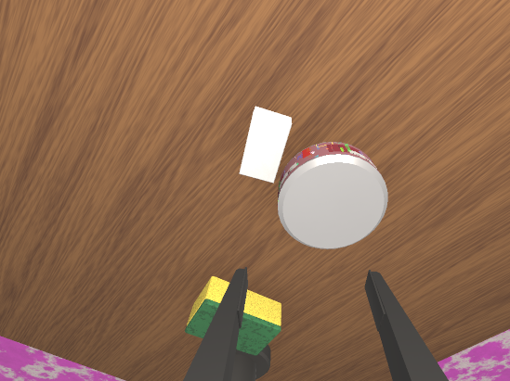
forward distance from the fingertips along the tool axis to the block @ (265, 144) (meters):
0.114
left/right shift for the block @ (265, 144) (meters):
0.025 left
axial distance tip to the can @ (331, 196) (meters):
0.100
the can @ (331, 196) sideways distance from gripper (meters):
0.024 right
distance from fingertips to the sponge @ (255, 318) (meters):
0.192
